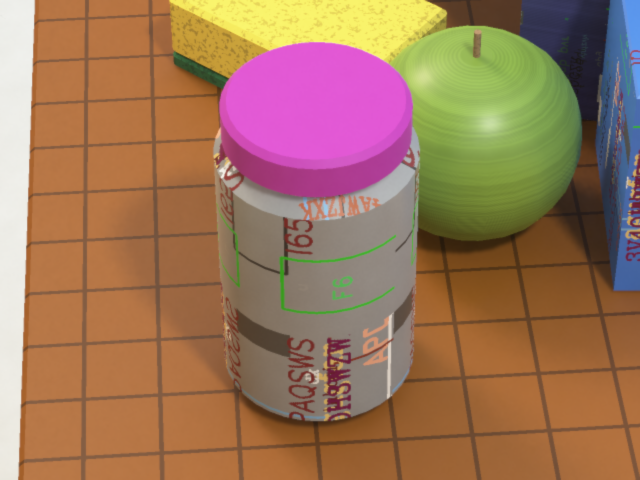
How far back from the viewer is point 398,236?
0.677 metres

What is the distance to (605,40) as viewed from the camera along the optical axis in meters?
0.802

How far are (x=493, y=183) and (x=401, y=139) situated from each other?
0.092 m

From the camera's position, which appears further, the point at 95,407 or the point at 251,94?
the point at 95,407

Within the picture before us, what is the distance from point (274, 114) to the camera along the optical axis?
2.163 ft

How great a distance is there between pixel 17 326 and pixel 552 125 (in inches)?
51.82

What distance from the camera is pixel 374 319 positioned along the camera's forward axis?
2.273 ft

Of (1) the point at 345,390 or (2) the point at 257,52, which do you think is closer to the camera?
(1) the point at 345,390

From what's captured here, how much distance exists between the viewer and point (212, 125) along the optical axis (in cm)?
83.0

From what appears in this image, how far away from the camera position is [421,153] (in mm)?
742

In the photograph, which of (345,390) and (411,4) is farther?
(411,4)

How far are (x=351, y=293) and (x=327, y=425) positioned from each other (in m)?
0.063

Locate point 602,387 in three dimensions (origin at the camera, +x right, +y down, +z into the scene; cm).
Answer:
(9.3, 4.8, 73.5)

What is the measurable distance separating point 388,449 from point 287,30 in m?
0.178

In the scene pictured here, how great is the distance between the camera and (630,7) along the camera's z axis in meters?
0.737

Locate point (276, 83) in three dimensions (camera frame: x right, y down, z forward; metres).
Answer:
(-0.013, -0.047, 0.669)

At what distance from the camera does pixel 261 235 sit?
0.666 metres

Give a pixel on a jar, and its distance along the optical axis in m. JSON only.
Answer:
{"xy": [317, 229], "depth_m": 0.658}
